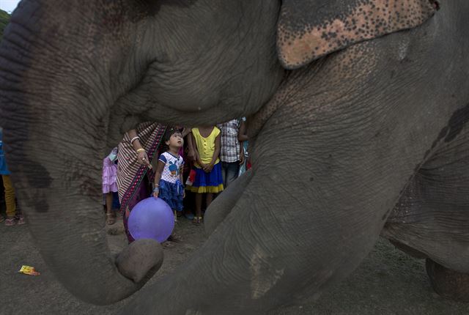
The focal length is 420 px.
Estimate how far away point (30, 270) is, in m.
3.19
